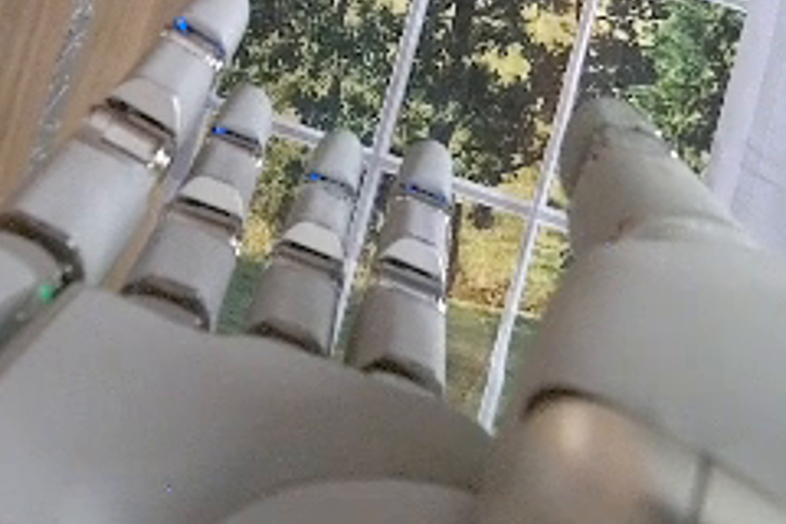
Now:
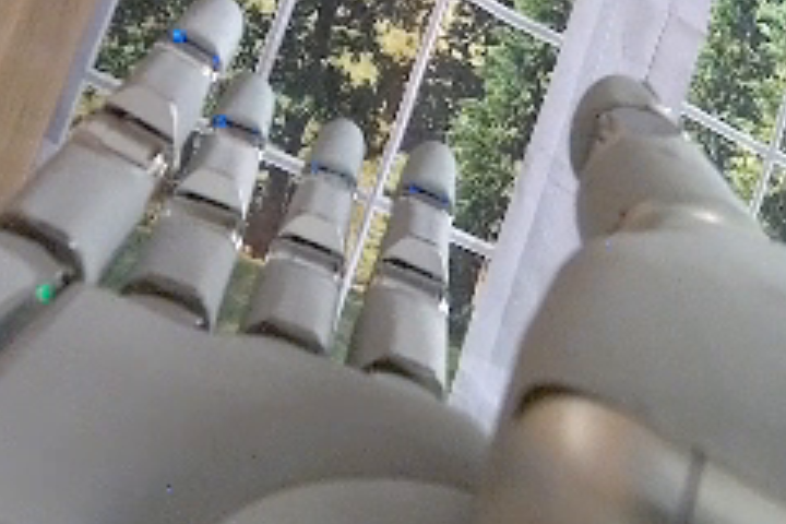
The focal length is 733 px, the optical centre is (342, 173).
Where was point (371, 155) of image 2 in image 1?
[535, 157]
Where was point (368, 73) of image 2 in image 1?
[519, 68]
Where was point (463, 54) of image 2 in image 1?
[628, 33]
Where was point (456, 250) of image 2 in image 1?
hidden
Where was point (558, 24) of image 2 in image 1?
out of view
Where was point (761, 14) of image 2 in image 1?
out of view
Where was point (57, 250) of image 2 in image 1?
on the gripper
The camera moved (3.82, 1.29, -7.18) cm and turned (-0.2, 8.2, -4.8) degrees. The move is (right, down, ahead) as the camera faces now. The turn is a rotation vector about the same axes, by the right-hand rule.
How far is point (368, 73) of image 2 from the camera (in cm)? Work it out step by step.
Same point in image 1: (519, 68)
Lens distortion: small
Corrected for the turn = (519, 68) rotated by (0.2, -8.2, 4.8) degrees = (419, 78)
Parallax in x = 419 - 368 = 51 px
Pixels from centre = 419 - 342 = 77 px
Depth = (focal length * move right - pixels from centre * move ahead) / parallax = (733 * 3.82 - 77 * (-7.18)) / 51 = (2800.06 - (-552.86)) / 51 = 3352.92 / 51 = 65.7 cm
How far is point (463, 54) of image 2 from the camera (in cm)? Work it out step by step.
Same point in image 1: (628, 33)
Lens distortion: small, but non-square pixels can throw off triangulation
Estimated depth ~ 68.4 cm
